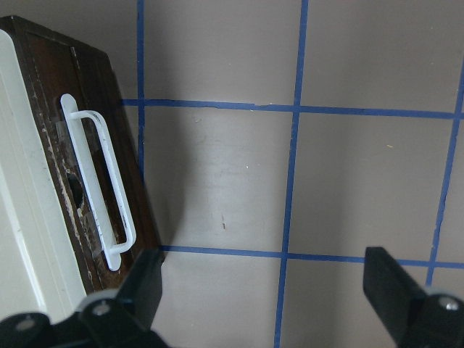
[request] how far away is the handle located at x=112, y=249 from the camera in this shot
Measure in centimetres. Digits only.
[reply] 38.8
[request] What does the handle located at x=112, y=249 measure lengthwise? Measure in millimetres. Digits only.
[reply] 163
